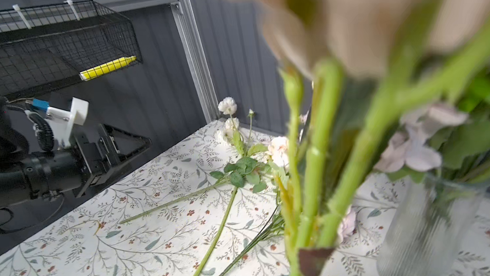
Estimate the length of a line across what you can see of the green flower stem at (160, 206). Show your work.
True size ≈ 25.7 cm
Edges: (119, 223), (227, 179)
Apparent size = √((227 - 119)² + (223 - 179)²) = 117 px
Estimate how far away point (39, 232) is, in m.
0.516
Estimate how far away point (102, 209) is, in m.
0.547
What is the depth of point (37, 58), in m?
0.457
